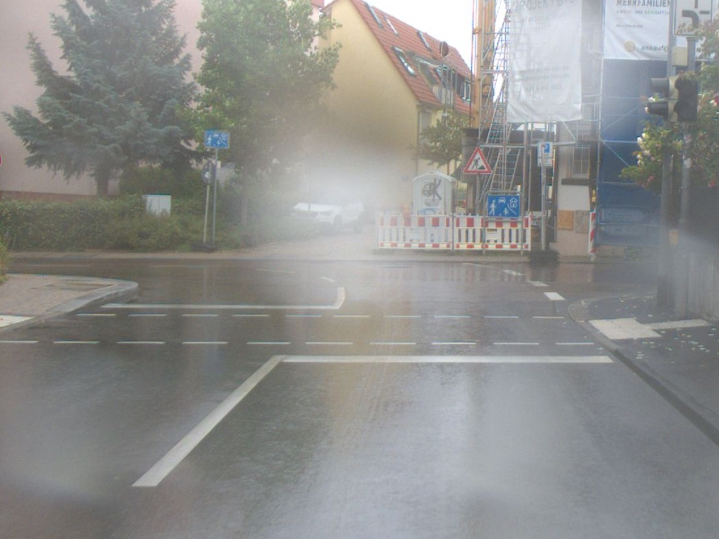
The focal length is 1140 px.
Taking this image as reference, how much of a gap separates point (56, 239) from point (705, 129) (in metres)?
23.5

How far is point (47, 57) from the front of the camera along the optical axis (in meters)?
41.8

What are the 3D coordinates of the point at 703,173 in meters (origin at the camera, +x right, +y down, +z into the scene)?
(4.57, -1.22, 14.86)

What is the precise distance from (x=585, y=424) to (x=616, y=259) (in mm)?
21452

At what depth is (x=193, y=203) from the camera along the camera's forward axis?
118ft

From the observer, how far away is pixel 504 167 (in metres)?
32.1

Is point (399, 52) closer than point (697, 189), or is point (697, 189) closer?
point (697, 189)

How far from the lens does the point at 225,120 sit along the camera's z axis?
35.2m

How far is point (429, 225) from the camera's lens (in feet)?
104

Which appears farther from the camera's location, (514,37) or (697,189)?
(514,37)

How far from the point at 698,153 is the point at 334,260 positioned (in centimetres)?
1665

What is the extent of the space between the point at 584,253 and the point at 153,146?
1336 centimetres

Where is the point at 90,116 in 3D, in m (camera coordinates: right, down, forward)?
(-8.27, -4.54, 36.31)

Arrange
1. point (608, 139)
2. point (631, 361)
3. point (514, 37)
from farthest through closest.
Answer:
point (514, 37) > point (608, 139) > point (631, 361)

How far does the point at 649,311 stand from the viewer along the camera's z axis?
15530 mm

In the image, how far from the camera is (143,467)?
687cm

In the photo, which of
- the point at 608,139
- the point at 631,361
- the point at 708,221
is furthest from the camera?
the point at 608,139

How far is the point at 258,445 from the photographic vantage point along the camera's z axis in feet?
24.8

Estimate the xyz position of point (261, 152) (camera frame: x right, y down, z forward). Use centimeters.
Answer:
(-292, -336, 3478)

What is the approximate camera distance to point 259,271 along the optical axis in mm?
33624

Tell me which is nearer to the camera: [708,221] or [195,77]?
[708,221]

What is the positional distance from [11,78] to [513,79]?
19.8 metres

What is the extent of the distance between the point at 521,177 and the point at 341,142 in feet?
77.0
